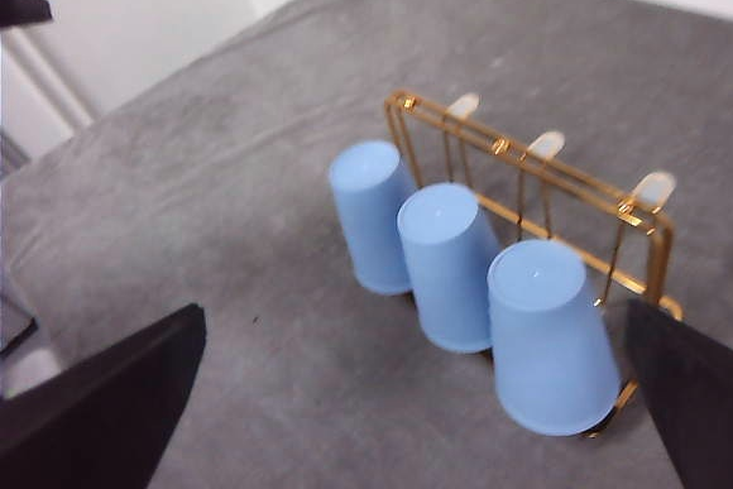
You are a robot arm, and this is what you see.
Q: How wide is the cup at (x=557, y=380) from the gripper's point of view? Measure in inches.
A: 2.7 in
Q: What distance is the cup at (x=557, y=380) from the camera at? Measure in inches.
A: 13.3 in
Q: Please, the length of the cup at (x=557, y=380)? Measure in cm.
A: 12.4 cm
